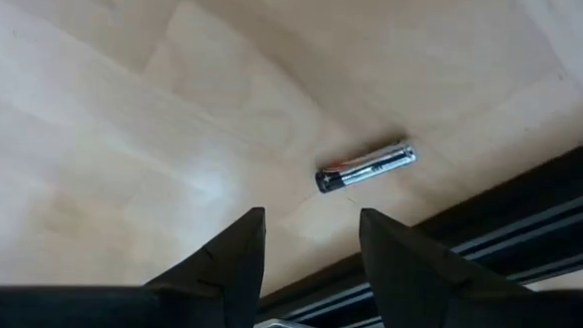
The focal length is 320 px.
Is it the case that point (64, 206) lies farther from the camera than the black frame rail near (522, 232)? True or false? True.
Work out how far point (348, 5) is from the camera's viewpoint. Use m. 0.090 meters.
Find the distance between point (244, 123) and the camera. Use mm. 124 millimeters.
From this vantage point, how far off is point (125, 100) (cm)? 11.7 centimeters.
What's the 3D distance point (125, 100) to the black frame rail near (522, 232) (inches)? 6.9 inches.
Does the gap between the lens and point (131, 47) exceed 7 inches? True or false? False.
